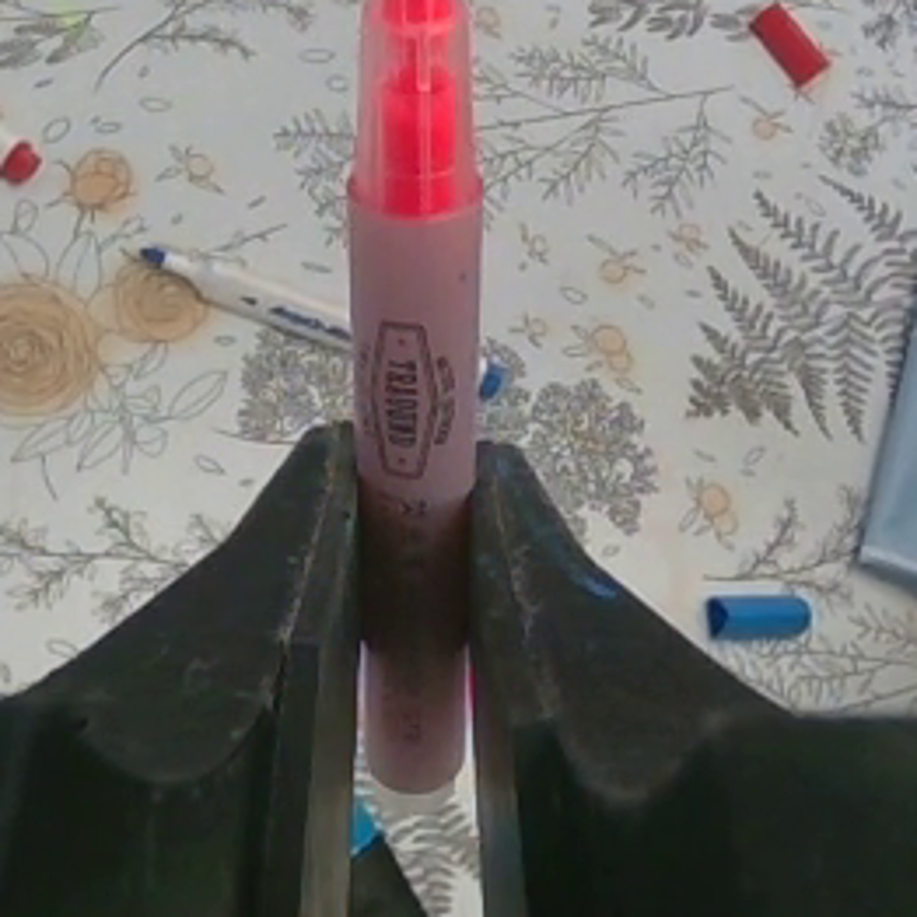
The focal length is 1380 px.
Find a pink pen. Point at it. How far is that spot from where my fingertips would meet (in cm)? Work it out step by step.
Where the fingertips would meet: pixel (415, 469), depth ≈ 14.9 cm
Pink pen: pixel (411, 194), depth ≈ 10.7 cm
Ahead = object depth − fingertip depth = 10.7 − 14.9 = -4.2 cm
Right of the fingertips ≈ 0.0 cm
Down from the fingertips ≈ -2.6 cm
Distance = √(ahead² + right² + down²) = √((-4.2)² + 0.0² + (-2.6)²) = 4.9 cm
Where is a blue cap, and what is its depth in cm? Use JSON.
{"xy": [740, 614], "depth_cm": 40.9}
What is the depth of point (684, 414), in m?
0.438
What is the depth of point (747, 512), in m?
0.434
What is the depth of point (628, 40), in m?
0.482
